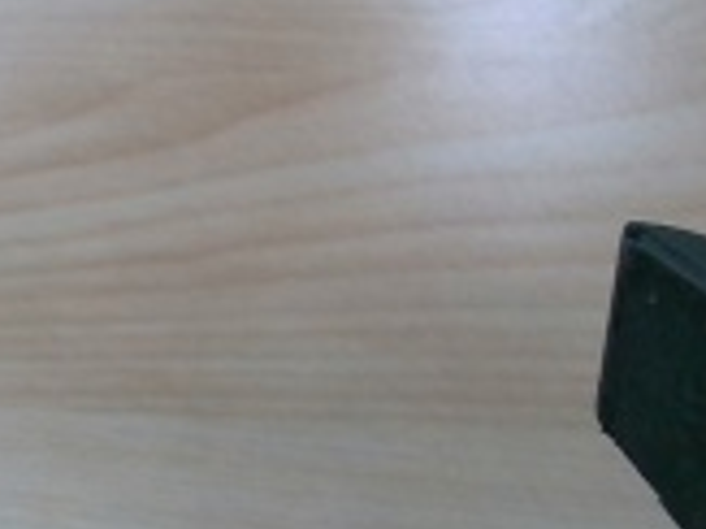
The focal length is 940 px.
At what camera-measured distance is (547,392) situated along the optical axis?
0.491 feet

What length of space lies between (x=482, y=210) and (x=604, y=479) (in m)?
0.05

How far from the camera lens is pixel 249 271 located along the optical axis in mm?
168

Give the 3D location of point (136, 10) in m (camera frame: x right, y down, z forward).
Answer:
(-0.053, -0.062, 0.224)

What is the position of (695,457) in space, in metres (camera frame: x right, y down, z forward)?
(0.030, 0.017, 0.089)

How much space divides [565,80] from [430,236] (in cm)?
5.0

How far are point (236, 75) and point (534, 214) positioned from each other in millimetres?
73

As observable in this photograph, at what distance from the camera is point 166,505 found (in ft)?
0.46

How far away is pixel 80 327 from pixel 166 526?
4.2 centimetres

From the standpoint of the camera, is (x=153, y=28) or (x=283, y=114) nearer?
(x=283, y=114)

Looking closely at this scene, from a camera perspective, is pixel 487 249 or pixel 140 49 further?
pixel 140 49

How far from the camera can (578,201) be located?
0.573ft

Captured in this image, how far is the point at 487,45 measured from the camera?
0.20m

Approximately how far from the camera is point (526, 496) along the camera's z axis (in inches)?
5.48

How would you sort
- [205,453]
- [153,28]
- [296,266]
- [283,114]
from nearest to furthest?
[205,453] < [296,266] < [283,114] < [153,28]

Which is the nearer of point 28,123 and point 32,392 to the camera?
point 32,392

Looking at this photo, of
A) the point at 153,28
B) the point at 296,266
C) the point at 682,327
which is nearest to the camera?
the point at 682,327

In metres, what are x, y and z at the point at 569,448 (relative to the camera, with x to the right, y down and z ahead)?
(0.030, 0.027, 0.144)

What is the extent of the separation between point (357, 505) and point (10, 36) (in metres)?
0.15

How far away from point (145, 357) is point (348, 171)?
5.4 cm

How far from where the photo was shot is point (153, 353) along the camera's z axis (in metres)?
0.16

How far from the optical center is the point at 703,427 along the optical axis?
3.45 inches

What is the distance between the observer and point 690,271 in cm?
9.0
